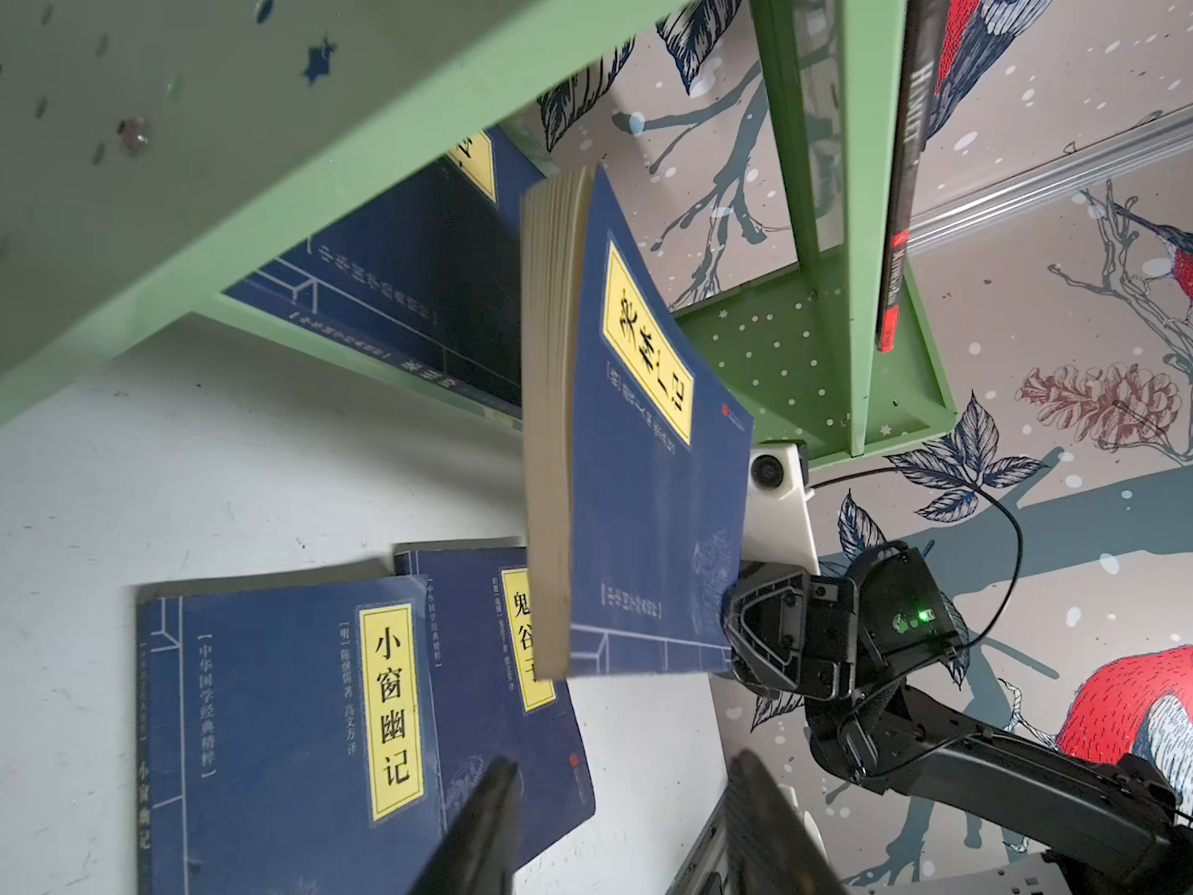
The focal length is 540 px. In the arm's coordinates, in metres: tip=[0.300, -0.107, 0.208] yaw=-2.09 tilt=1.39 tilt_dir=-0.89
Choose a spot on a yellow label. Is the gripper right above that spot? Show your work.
Yellow label: pixel (393, 735)
Spot straight below the gripper: (22, 862)
Offset right in the picture ≈ 0.116 m
Offset up in the picture ≈ 0.061 m
Picture right, in the arm's axes = (cos(yaw), sin(yaw)) = (cos(-2.09), sin(-2.09)) = (-0.496, -0.868)
Picture up, in the arm's axes = (-sin(yaw), cos(yaw)) = (0.868, -0.496)
Move = offset right * picture right + offset up * picture up = 0.116 * (-0.496, -0.868) + 0.061 * (0.868, -0.496) = (-0.005, -0.131) m
New position = tip + move = (0.300, -0.107) + (-0.005, -0.131) = (0.295, -0.238) m
Distance to move = sqrt((-0.005)^2 + (-0.131)^2) = 0.131 m
Lined up (within 0.02 m)? 0.131 >= 0.02, so no
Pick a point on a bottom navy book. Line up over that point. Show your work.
Bottom navy book: pixel (297, 782)
Spot straight below the gripper: (22, 862)
Offset right in the picture ≈ 0.074 m
Offset up in the picture ≈ 0.033 m
Picture right, in the arm's axes = (cos(yaw), sin(yaw)) = (cos(-2.09), sin(-2.09)) = (-0.496, -0.868)
Picture up, in the arm's axes = (-sin(yaw), cos(yaw)) = (0.868, -0.496)
Move = offset right * picture right + offset up * picture up = 0.074 * (-0.496, -0.868) + 0.033 * (0.868, -0.496) = (-0.008, -0.081) m
New position = tip + move = (0.300, -0.107) + (-0.008, -0.081) = (0.292, -0.188) m
Distance to move = sqrt((-0.008)^2 + (-0.081)^2) = 0.081 m
Lined up before moving (within 0.02 m)? 0.081 >= 0.02, so no
